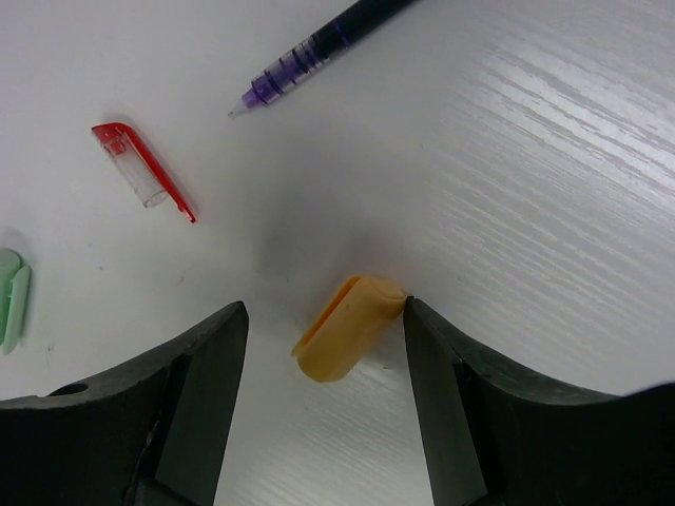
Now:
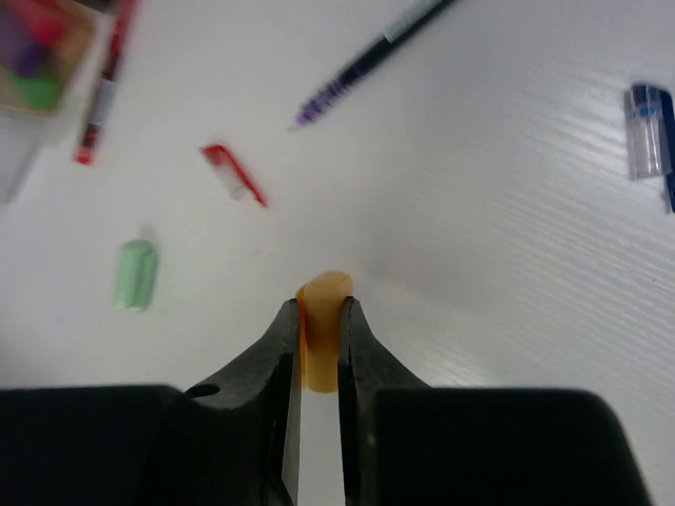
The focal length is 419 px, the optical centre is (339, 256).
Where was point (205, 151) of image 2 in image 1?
[101, 131]
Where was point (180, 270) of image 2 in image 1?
[69, 294]
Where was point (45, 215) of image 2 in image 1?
out of view
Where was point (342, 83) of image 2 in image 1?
[317, 54]
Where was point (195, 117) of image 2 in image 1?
[82, 76]
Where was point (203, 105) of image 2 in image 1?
[93, 59]
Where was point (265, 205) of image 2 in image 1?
[194, 217]
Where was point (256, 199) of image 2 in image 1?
[181, 209]
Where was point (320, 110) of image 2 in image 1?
[280, 89]
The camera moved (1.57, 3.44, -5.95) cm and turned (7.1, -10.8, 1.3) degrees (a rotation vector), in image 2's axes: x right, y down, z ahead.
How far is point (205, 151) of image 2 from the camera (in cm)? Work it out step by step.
Match in image 1: (101, 131)
Lens distortion: small
Corrected for the turn = (101, 131) rotated by (-7.1, 10.8, -1.3) degrees = (199, 198)
Shift in y = 198 - 151 = 47 px
Pixels from centre = 198 - 256 = -58 px
Depth = (focal length * move down - pixels from centre * move ahead) / shift = (419 * 3.44 - (-58) * (-5.95)) / 47 = (1441.36 - 345.1) / 47 = 1096.26 / 47 = 23.3 cm
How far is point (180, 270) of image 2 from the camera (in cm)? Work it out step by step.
Match in image 1: (69, 294)
Lens distortion: small
Corrected for the turn = (69, 294) rotated by (-7.1, 10.8, -1.3) degrees = (167, 346)
Shift in y = 346 - 270 = 76 px
Pixels from centre = 346 - 256 = 90 px
Depth = (focal length * move down - pixels from centre * move ahead) / shift = (419 * 3.44 - 90 * (-5.95)) / 76 = (1441.36 - (-535.5)) / 76 = 1976.86 / 76 = 26.0 cm
